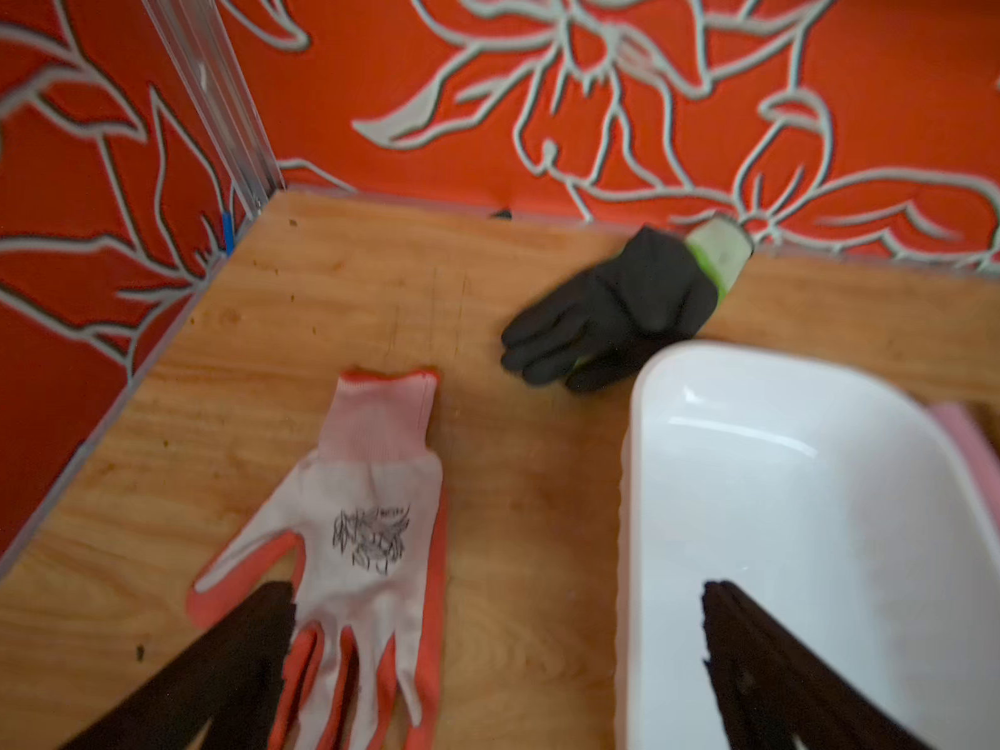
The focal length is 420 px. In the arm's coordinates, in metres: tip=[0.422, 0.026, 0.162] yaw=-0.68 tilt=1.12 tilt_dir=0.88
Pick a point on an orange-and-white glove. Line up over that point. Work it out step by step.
Orange-and-white glove: pixel (365, 519)
Spot straight below the gripper: (483, 657)
Offset right in the image ≈ -0.066 m
Offset up in the image ≈ 0.059 m
Image right, in the arm's axes = (cos(yaw), sin(yaw)) = (cos(-0.68), sin(-0.68)) = (0.778, -0.629)
Image up, in the arm's axes = (-sin(yaw), cos(yaw)) = (0.629, 0.778)
Move = offset right × image right + offset up × image up = -0.066 × (0.778, -0.629) + 0.059 × (0.629, 0.778) = (-0.014, 0.087) m
Target = tip + move = (0.422, 0.026) + (-0.014, 0.087) = (0.408, 0.113) m
Length of the move = √((-0.014)² + 0.087²) = 0.088 m
Lined up before moving (within 0.02 m)? 0.088 ≥ 0.02, so no
